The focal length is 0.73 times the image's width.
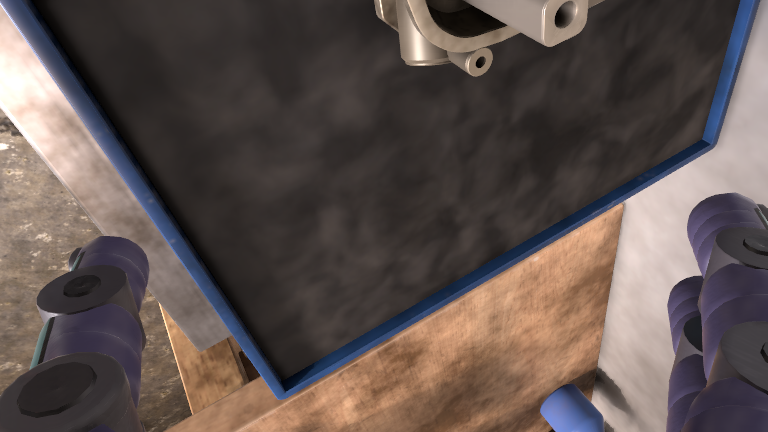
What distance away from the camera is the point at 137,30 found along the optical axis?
0.244 metres

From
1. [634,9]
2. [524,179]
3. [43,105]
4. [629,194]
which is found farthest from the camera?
[629,194]

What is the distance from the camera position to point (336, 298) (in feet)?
1.356

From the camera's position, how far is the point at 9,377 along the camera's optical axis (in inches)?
58.51

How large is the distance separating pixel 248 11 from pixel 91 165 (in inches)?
4.81

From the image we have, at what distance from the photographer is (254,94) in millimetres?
288

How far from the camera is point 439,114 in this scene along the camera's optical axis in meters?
0.356

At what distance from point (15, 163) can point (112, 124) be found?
1.123 meters

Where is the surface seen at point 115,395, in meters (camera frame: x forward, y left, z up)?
(0.062, 0.030, -0.020)

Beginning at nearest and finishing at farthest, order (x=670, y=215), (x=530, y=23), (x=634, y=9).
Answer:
(x=530, y=23)
(x=634, y=9)
(x=670, y=215)

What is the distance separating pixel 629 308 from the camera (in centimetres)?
81.6

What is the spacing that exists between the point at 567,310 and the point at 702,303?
77.4 centimetres

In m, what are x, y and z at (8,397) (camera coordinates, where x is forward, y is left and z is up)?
(0.062, 0.041, -0.020)

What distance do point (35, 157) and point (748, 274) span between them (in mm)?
1377

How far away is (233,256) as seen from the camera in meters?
0.343

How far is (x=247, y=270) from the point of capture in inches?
13.99

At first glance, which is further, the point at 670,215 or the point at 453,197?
the point at 670,215

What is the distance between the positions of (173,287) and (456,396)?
52.2 cm

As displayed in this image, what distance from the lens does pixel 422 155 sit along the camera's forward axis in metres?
0.370

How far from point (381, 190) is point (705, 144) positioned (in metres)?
0.348

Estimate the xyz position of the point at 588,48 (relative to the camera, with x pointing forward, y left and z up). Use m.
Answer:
(0.387, -0.140, 0.115)

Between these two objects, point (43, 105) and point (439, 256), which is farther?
point (439, 256)

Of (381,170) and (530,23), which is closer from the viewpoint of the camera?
(530,23)
